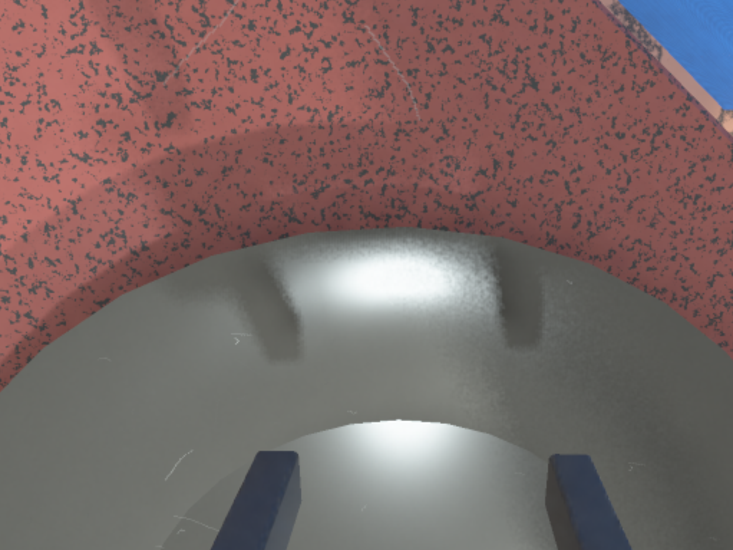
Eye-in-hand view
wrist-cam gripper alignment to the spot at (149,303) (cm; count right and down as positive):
-6.3, -2.7
